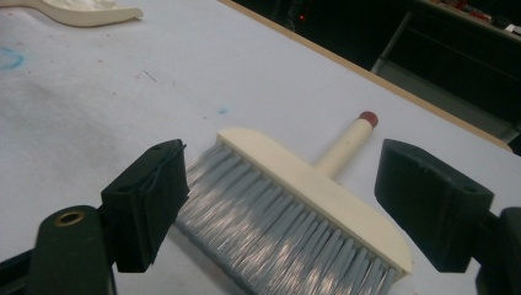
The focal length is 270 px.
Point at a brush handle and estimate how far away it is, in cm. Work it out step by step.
Position in the image: (329, 165)
Opposite edges: (339, 136), (356, 151)
Span in the image = sqrt((356 - 339)^2 + (151 - 136)^2) = 23 px
Real span ≈ 2.0 cm
Depth = focal length * real span / span in the image = 270 * 2.0 / 23 = 23.5 cm
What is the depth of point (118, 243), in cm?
6.7
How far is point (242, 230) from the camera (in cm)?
16.3
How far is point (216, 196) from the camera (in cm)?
17.6
